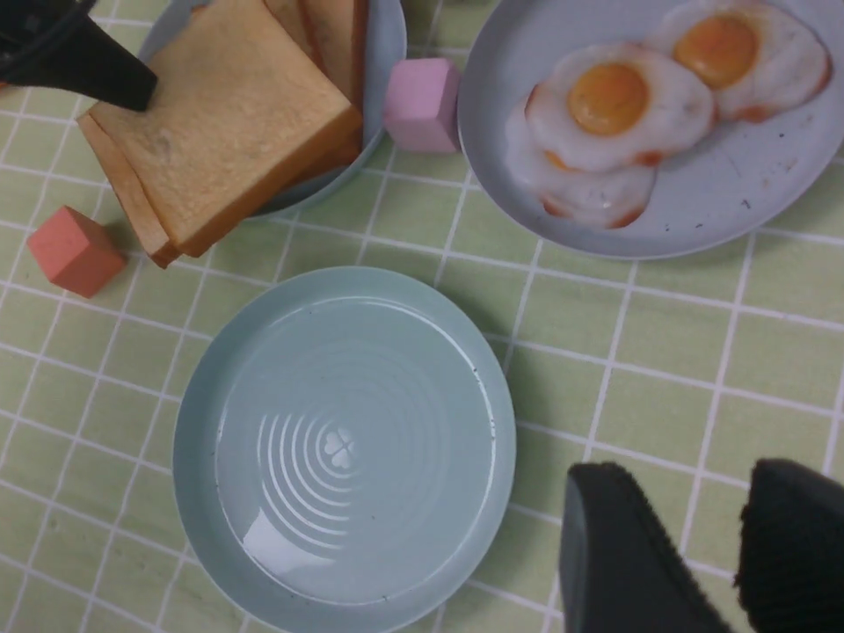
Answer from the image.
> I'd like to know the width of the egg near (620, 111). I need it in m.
About 0.088m.
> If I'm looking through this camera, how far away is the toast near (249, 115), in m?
Its depth is about 0.439m.
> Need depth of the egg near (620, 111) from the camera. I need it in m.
It's about 0.394m away.
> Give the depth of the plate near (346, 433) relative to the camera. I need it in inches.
About 16.6in from the camera.
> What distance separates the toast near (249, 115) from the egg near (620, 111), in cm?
I'd say 19.5cm.
